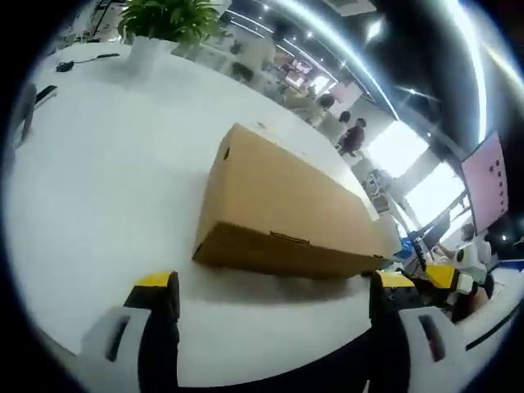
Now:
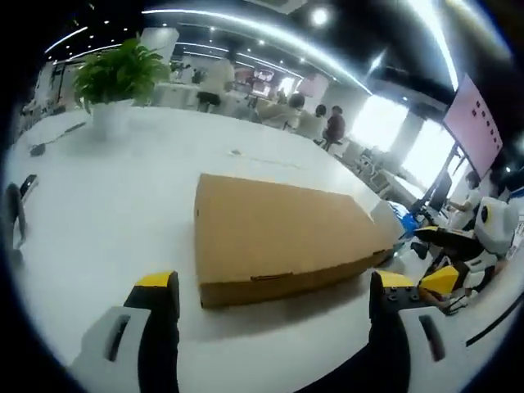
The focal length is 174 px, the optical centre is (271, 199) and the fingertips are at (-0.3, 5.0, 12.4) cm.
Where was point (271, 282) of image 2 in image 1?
[285, 245]
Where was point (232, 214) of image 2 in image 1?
[259, 167]
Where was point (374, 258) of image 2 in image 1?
[371, 261]
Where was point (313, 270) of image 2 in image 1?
[326, 248]
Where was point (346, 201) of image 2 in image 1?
[357, 201]
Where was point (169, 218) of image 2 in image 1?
[183, 163]
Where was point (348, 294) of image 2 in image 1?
[341, 291]
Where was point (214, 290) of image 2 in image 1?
[224, 237]
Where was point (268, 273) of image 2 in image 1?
[284, 233]
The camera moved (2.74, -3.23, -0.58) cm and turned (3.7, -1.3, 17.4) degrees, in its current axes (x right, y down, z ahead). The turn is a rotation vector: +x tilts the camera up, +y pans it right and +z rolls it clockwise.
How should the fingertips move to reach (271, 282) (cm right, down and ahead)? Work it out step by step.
Match in image 1: (285, 245)
Lens distortion: small
Corrected for the turn = (285, 245) rotated by (-3.7, 1.3, -17.4) degrees = (304, 250)
Parallax in x = 304 - 271 = 33 px
Pixels from centre = 304 - 271 = 33 px
Depth = (focal length · move right - pixels from centre · move ahead) / parallax = (174 · 2.74 - 33 · (-0.58)) / 33 = (476.76 - (-19.14)) / 33 = 495.9 / 33 = 15.0 cm
Right of the camera ≈ 0.0 cm
Down from the camera ≈ 7.7 cm
From the fingertips = (right, down, depth) - fingertips = (0.0, 7.7, 15.0) - (-0.3, 5.0, 12.4) = (0.3, 2.7, 2.6) cm
Between the fingers? no
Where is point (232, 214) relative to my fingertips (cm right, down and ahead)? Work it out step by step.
Match in image 1: (259, 167)
Lens distortion: small
Corrected for the turn = (259, 167) rotated by (-3.7, 1.3, -17.4) degrees = (256, 183)
Parallax in y = 183 - 214 = -31 px
Pixels from centre = 183 - 199 = -16 px
Depth = (focal length · move down - pixels from centre · move ahead) / parallax = (174 · (-3.23) - (-16) · (-0.58)) / (-31) = (-562.02 - 9.28) / (-31) = -571.3 / (-31) = 18.4 cm
Right of the camera = (x - centre x) · depth / focal length = (232 - 271) · 18.4 / 174 = -4.1 cm
Down from the camera = (y - centre y) · depth / focal length = (214 - 199) · 18.4 / 174 = 1.6 cm
From the fingertips = (right, down, depth) - fingertips = (-4.1, 1.6, 18.4) - (-0.3, 5.0, 12.4) = (-3.8, -3.4, 6.0) cm
Between the fingers? no
